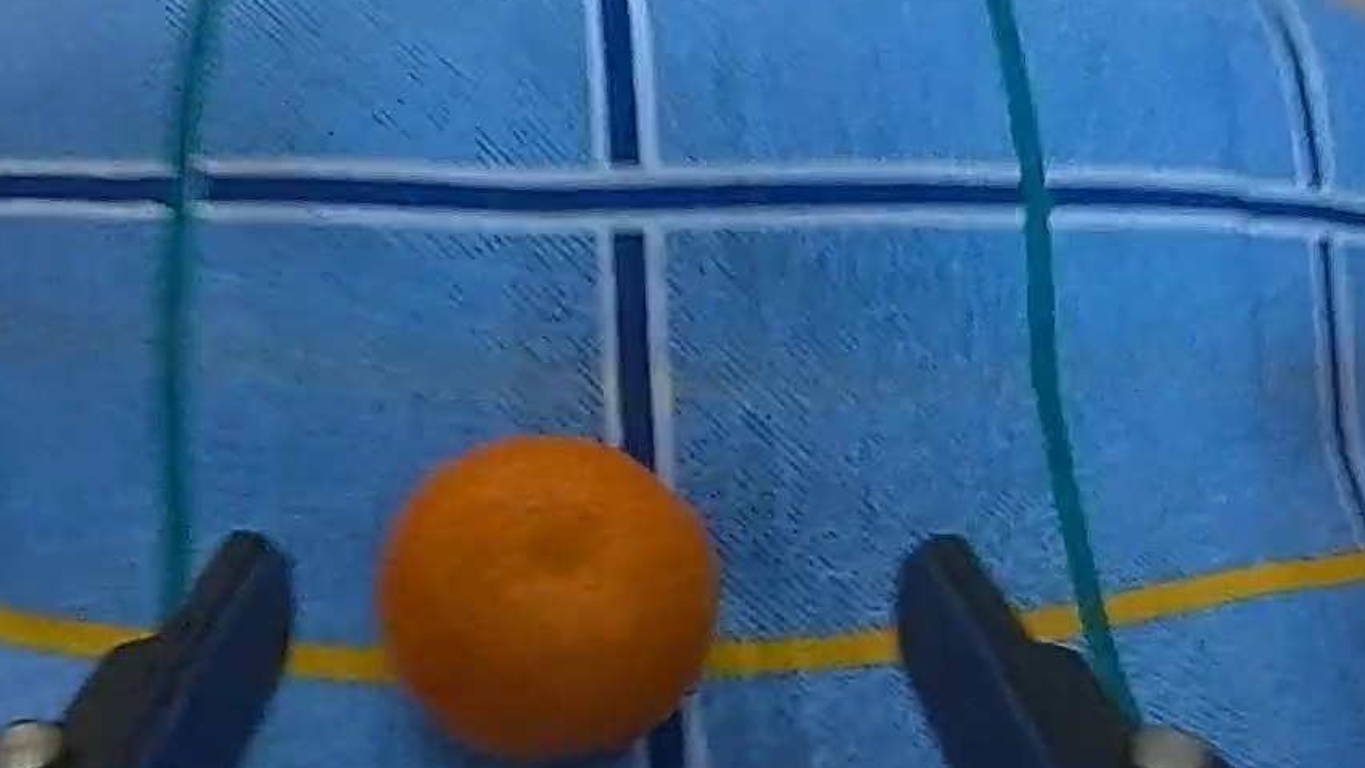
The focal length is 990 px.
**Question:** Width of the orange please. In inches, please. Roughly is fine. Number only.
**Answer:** 2

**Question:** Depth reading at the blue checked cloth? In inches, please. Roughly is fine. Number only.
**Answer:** 6

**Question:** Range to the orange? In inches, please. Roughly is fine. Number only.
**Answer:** 5

